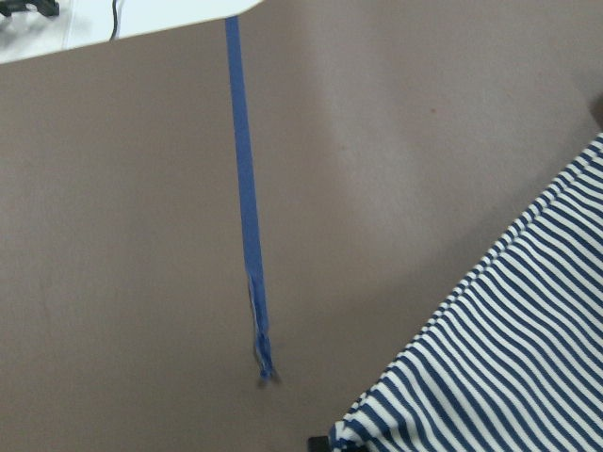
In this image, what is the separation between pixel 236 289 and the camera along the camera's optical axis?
242mm

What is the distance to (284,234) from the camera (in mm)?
251

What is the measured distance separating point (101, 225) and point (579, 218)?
272 millimetres

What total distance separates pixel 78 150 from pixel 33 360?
138 mm

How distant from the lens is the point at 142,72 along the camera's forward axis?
31.7 cm

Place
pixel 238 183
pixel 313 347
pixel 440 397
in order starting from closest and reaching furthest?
pixel 440 397
pixel 313 347
pixel 238 183

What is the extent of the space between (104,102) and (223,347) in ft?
0.654

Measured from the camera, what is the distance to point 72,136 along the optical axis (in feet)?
0.992

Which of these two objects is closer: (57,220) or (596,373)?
(596,373)

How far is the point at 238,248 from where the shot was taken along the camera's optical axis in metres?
0.251

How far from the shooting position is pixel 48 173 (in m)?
0.292

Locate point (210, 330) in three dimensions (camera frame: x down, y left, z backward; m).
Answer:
(0.055, 0.049, -0.235)

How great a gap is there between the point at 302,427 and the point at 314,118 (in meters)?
0.181

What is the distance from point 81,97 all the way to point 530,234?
1.010 feet

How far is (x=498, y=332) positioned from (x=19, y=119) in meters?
0.342

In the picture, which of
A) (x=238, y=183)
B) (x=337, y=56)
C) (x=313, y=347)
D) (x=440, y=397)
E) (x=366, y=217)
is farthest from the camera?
(x=337, y=56)

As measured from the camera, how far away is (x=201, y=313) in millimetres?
239

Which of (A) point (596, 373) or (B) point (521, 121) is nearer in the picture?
(A) point (596, 373)

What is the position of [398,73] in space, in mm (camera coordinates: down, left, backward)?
(-101, -63, -286)

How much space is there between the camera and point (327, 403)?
0.212 metres

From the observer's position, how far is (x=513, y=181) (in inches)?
9.67

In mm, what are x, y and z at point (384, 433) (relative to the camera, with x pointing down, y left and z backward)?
(85, -34, -181)
